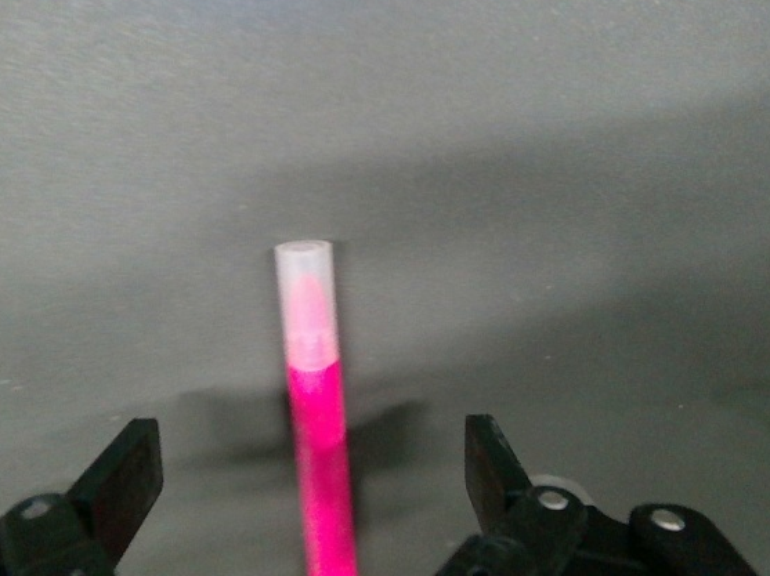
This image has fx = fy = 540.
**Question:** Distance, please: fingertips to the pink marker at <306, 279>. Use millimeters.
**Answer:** 56

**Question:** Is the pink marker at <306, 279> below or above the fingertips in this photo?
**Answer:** above

